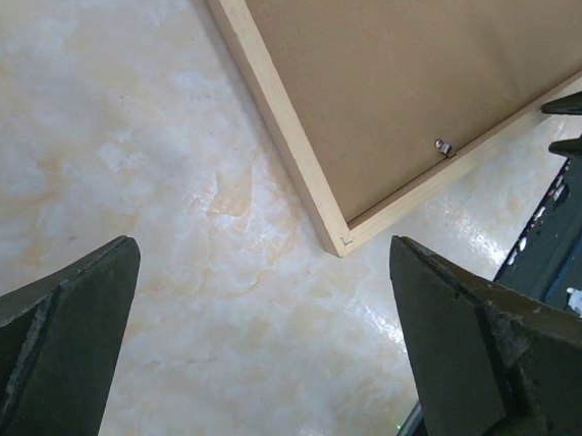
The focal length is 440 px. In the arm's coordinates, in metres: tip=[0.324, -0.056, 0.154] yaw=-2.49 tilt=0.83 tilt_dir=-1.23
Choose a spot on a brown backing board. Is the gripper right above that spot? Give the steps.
Brown backing board: pixel (422, 38)
Going straight down, the gripper lands at: (194, 203)
Error right in the image ≈ 0.171 m
Error up in the image ≈ 0.117 m
Image right, in the arm's axes = (cos(yaw), sin(yaw)) = (cos(-2.49), sin(-2.49)) = (-0.795, -0.606)
Image up, in the arm's axes = (-sin(yaw), cos(yaw)) = (0.606, -0.795)
Move = error right · image right + error up · image up = 0.171 · (-0.795, -0.606) + 0.117 · (0.606, -0.795) = (-0.065, -0.197) m
New position = tip + move = (0.324, -0.056) + (-0.065, -0.197) = (0.259, -0.253) m
Length of the move = √((-0.065)² + (-0.197)²) = 0.207 m
Lined up (within 0.02 m)? 0.207 ≥ 0.02, so no
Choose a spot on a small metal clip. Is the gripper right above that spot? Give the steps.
Small metal clip: pixel (443, 146)
Going straight down, the gripper lands at: (194, 203)
Error right in the image ≈ 0.191 m
Error up in the image ≈ 0.037 m
Image right, in the arm's axes = (cos(yaw), sin(yaw)) = (cos(-2.49), sin(-2.49)) = (-0.795, -0.606)
Image up, in the arm's axes = (-sin(yaw), cos(yaw)) = (0.606, -0.795)
Move = error right · image right + error up · image up = 0.191 · (-0.795, -0.606) + 0.037 · (0.606, -0.795) = (-0.129, -0.145) m
New position = tip + move = (0.324, -0.056) + (-0.129, -0.145) = (0.195, -0.201) m
Length of the move = √((-0.129)² + (-0.145)²) = 0.194 m
Lined up (within 0.02 m)? 0.194 ≥ 0.02, so no
